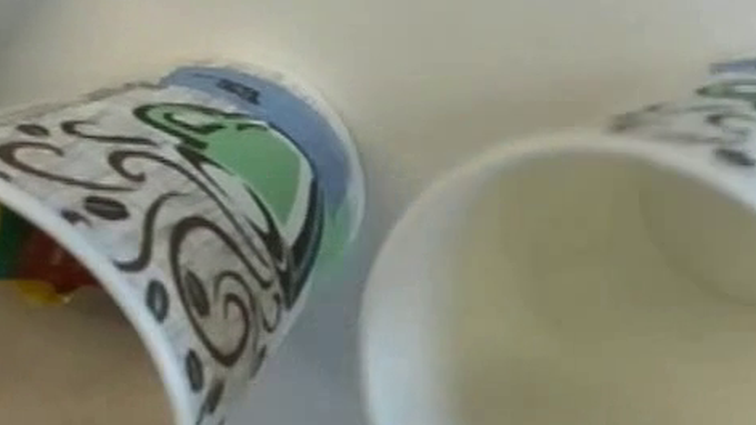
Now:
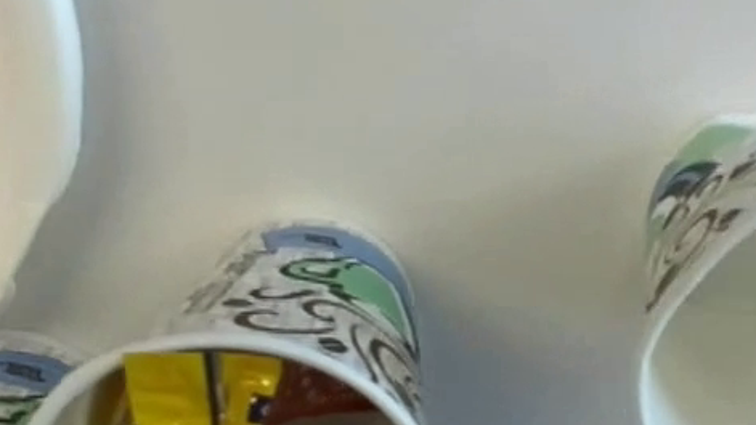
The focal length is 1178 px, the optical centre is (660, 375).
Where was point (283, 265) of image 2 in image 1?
[147, 104]
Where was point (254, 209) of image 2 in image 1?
[206, 40]
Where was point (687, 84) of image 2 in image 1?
[721, 9]
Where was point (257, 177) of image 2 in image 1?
[210, 3]
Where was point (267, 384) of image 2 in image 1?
out of view
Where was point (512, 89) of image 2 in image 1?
out of view
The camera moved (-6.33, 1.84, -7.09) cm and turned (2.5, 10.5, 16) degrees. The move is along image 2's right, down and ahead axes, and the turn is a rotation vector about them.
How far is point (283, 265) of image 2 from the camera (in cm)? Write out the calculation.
Match in image 1: (147, 104)
Lens distortion: small
Corrected for the turn = (147, 104) rotated by (-2.5, -10.5, -16) degrees = (-184, 329)
Parallax in x = -184 - 283 = -467 px
Pixels from centre = -184 - 660 = -844 px
Depth = (focal length * move right - pixels from centre * move ahead) / parallax = (1178 * (-6.33) - (-844) * (-7.09)) / (-467) = (-7456.74 - 5983.96) / (-467) = -13440.7 / (-467) = 28.8 cm
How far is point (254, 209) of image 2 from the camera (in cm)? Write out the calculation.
Match in image 1: (206, 40)
Lens distortion: small
Corrected for the turn = (206, 40) rotated by (-2.5, -10.5, -16) degrees = (-134, 245)
Parallax in x = -134 - 254 = -388 px
Pixels from centre = -134 - 660 = -794 px
Depth = (focal length * move right - pixels from centre * move ahead) / parallax = (1178 * (-6.33) - (-794) * (-7.09)) / (-388) = (-7456.74 - 5629.46) / (-388) = -13086.2 / (-388) = 33.7 cm
